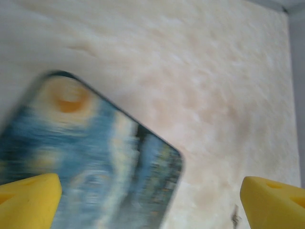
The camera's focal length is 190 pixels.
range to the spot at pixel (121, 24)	21.3 cm
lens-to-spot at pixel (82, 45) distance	18.7 cm
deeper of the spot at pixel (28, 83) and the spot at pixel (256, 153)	the spot at pixel (256, 153)
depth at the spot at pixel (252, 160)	38.9 cm
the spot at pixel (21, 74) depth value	15.7 cm
